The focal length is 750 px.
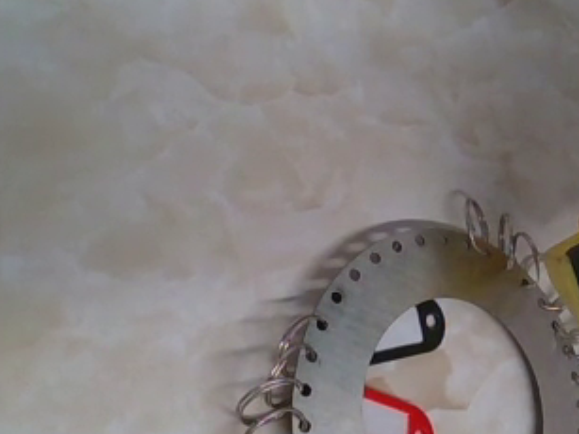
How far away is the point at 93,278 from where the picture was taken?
0.228 meters

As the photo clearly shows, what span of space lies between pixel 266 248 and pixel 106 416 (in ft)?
0.252

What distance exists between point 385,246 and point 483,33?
122 mm

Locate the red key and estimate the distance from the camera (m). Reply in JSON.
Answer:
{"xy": [397, 425], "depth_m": 0.260}

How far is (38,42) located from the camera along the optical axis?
0.788 feet

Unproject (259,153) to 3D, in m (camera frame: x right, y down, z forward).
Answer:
(-0.010, -0.022, 0.265)

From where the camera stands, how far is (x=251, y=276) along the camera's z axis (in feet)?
0.825

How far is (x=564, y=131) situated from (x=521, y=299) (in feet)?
0.297

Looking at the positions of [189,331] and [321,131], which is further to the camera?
[321,131]

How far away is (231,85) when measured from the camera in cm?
26.7

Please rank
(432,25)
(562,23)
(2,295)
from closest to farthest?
1. (2,295)
2. (432,25)
3. (562,23)

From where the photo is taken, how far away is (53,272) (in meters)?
0.223

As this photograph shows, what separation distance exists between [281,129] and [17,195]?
0.311ft

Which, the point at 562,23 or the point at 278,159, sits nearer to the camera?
the point at 278,159

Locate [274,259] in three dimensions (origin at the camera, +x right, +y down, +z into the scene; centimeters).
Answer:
(-0.5, 1.5, 25.7)

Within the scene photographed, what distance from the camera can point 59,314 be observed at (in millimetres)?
221

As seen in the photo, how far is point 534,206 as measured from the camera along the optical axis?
320 millimetres

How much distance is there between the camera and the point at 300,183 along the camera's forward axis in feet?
0.884
